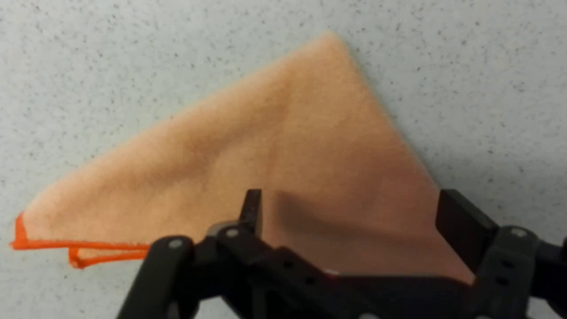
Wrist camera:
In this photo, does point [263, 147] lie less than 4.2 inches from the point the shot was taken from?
no
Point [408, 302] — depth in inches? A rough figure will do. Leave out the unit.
3
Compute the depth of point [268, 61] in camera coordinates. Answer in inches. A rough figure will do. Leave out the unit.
7
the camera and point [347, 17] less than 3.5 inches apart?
no
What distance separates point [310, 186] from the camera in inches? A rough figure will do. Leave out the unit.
7
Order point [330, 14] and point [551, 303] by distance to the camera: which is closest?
point [551, 303]
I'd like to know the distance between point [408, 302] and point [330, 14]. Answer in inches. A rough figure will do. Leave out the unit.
5
